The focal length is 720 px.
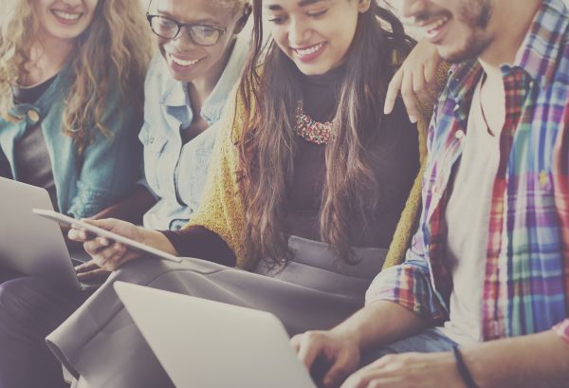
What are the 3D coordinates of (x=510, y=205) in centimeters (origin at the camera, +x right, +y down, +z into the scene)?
(29, 1, 94)

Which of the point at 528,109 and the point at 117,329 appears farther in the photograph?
the point at 117,329

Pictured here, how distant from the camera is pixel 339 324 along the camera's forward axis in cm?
114

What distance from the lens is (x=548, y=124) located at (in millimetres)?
912

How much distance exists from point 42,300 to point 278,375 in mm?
809

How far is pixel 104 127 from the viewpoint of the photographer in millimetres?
1778

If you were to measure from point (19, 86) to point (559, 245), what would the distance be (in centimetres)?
142

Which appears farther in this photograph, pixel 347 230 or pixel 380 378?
pixel 347 230

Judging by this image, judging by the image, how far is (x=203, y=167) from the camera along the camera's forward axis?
1.60m

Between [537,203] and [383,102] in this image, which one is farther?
[383,102]

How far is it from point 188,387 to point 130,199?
0.93 m

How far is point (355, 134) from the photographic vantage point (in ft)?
4.16

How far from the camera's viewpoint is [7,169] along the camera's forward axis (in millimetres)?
1898

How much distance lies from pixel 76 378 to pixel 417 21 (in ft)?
2.59

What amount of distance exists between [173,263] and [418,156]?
1.49ft

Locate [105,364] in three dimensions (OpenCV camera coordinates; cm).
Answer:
(-28, 26, 112)

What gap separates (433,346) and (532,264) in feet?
0.67

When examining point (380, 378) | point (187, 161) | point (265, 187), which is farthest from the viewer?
point (187, 161)

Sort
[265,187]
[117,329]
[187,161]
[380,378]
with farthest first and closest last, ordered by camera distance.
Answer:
1. [187,161]
2. [265,187]
3. [117,329]
4. [380,378]

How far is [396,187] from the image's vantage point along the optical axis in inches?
49.6

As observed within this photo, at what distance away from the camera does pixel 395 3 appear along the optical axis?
51.8 inches

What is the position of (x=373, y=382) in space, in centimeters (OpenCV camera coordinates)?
(11, 23, 88)

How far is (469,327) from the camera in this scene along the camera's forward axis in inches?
40.6
